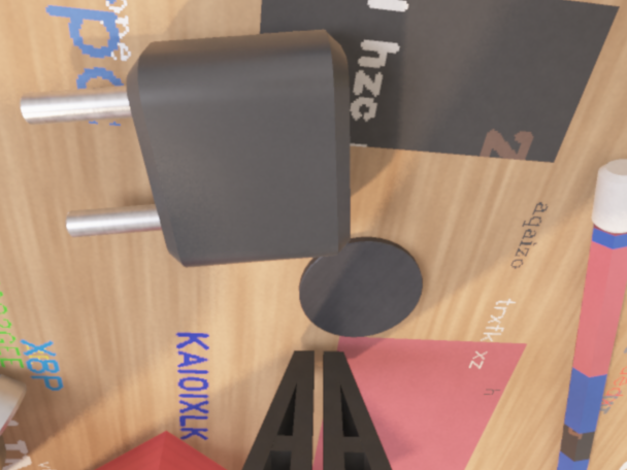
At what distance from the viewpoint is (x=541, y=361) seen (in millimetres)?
119

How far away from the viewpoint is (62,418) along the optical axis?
11.9 centimetres

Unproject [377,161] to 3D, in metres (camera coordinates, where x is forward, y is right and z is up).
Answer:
(0.087, 0.011, 0.013)

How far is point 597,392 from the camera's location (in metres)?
0.115

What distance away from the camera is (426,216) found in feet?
0.309

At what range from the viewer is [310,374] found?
0.100 meters

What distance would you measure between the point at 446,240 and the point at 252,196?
44mm

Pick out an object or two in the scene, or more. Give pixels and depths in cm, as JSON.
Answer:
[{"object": "coin", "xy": [361, 288], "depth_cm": 10.0}, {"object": "charger", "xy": [228, 146], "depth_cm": 6.6}, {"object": "pencil", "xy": [600, 307], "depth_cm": 10.0}]

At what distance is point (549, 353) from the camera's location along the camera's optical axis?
11.8 cm

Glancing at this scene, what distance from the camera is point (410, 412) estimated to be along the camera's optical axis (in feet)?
0.415

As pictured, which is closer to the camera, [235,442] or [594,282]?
[594,282]

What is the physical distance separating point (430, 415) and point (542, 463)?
0.044 m

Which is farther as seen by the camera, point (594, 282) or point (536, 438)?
point (536, 438)

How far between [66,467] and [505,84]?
0.136 metres

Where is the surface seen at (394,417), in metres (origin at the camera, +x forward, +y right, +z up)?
(0.127, 0.021, -0.047)

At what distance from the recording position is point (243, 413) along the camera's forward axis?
122 millimetres
